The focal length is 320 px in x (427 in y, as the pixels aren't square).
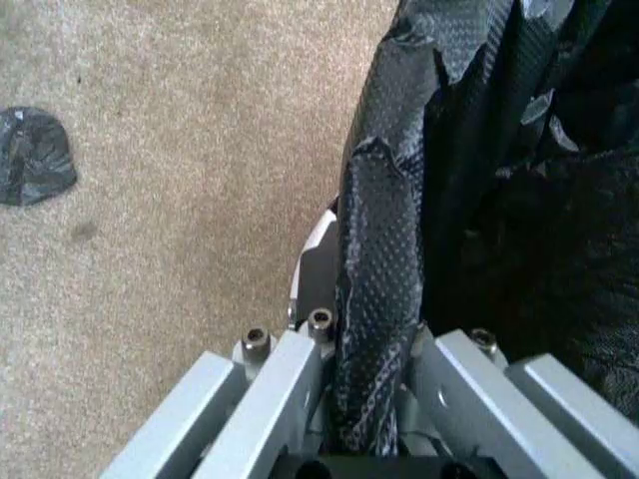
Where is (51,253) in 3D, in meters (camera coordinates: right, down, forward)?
(-0.213, 0.007, 0.256)

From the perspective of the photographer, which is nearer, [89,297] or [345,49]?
[89,297]

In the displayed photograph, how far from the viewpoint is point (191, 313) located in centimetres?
28.6

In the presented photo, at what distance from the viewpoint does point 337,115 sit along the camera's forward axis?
357mm

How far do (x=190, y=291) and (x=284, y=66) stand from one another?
0.645 ft

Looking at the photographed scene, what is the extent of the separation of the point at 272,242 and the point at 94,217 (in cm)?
15.2

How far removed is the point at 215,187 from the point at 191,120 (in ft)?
0.171

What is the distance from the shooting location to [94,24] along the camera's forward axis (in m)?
0.282

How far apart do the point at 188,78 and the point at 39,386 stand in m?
0.227

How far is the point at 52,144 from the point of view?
263 mm

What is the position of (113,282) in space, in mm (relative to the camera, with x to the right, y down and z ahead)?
(-171, 25, 268)

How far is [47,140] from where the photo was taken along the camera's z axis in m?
0.262

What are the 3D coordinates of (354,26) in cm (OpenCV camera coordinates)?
(4.3, -18.9, 37.5)

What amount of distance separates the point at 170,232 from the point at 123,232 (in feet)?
0.122

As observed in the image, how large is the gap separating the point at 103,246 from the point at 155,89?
0.379 feet

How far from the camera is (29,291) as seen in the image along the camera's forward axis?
9.78 inches

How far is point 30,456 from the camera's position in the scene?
0.239 meters

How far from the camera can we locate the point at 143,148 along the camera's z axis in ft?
0.940

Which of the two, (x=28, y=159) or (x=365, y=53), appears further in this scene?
(x=365, y=53)

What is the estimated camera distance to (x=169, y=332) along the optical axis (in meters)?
0.279
